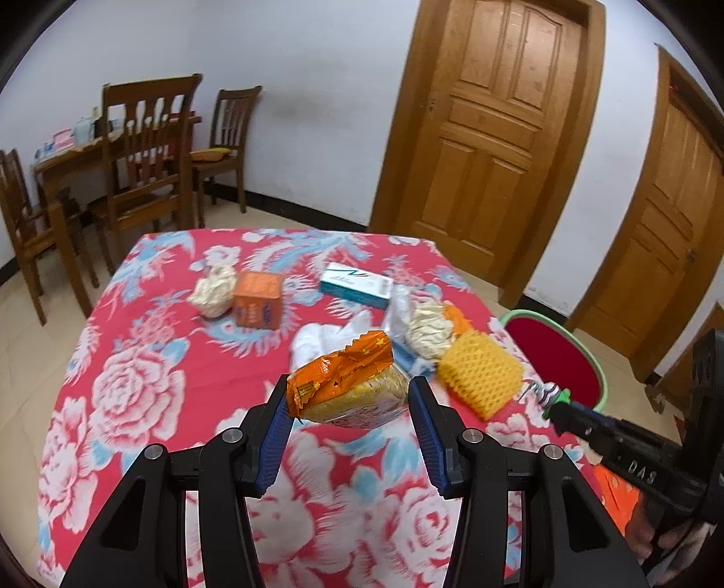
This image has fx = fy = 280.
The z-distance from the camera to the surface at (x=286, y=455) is 19.2 centimeters.
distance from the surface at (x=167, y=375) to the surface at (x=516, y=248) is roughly 175.3 centimeters
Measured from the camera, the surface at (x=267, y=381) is 24.2 centimeters away.
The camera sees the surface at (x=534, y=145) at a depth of 110.1 centimeters.
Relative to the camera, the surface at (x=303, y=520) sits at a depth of 15.5 centimeters.
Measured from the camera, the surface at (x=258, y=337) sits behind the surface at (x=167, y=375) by 6.2 centimeters.
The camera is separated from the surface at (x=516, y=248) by 146.6 centimeters.
